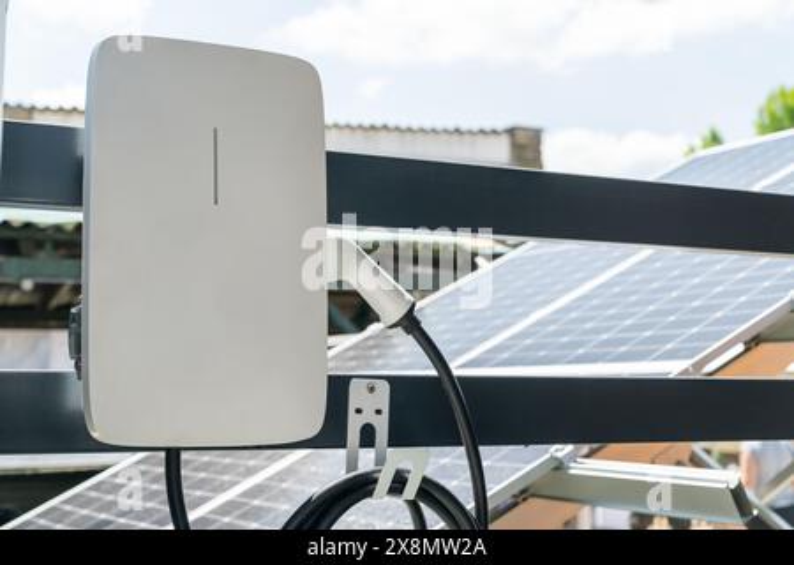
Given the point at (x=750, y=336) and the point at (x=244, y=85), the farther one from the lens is the point at (x=750, y=336).
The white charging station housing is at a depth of 1.30 m.
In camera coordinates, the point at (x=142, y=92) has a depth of 1.31 m.
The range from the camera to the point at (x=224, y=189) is 1.31 m.
